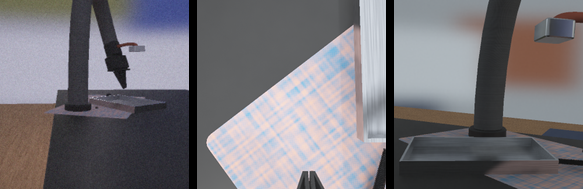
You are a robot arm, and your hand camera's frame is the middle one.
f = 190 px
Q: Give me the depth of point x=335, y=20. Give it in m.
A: about 0.198 m
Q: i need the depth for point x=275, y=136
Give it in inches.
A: about 7.8 in
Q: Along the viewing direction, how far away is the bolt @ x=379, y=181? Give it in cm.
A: about 17.6 cm
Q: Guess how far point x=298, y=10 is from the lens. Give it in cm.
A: about 20.0 cm
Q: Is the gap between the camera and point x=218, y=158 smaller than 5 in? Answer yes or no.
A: no
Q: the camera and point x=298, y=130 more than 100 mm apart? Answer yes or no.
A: yes
